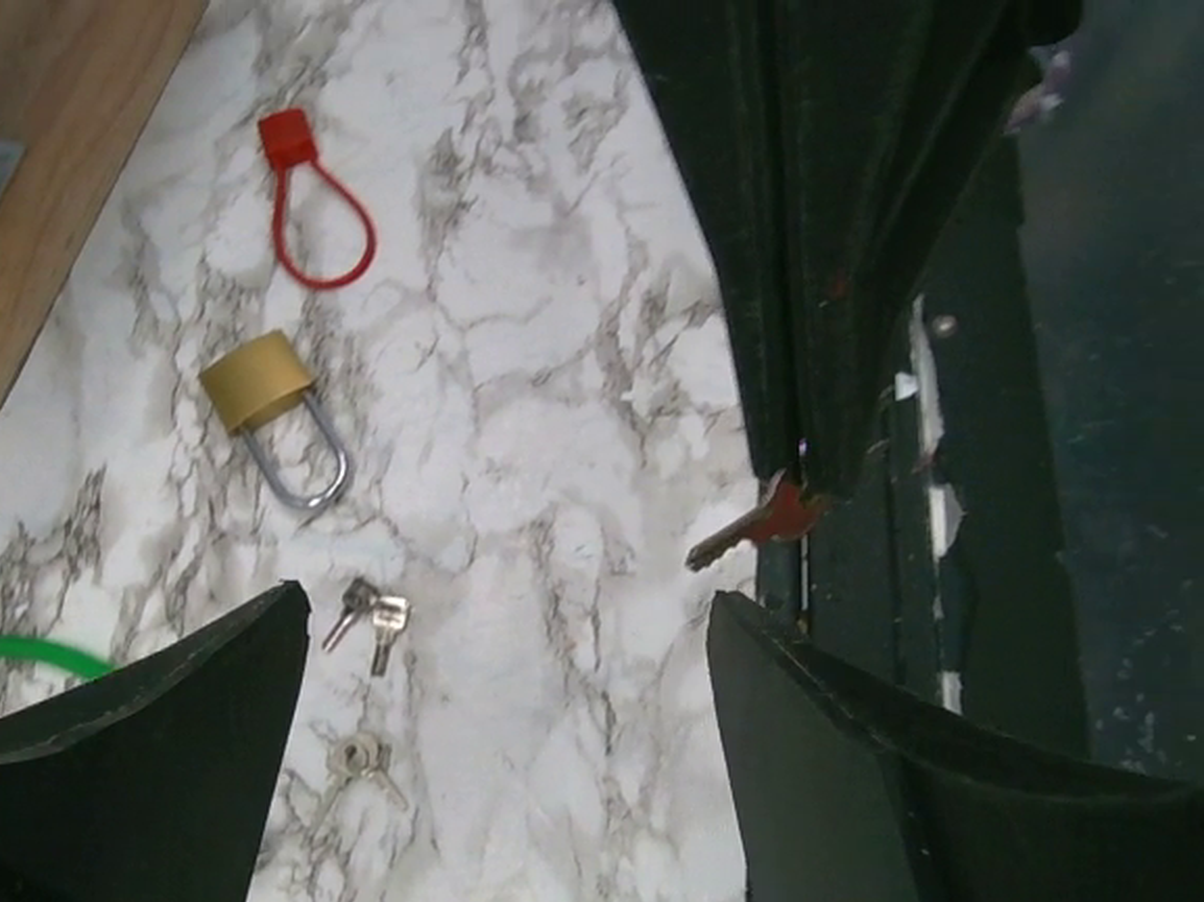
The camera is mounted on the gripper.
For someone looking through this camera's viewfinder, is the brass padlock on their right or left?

Left

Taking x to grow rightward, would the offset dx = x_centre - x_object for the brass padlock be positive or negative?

Positive

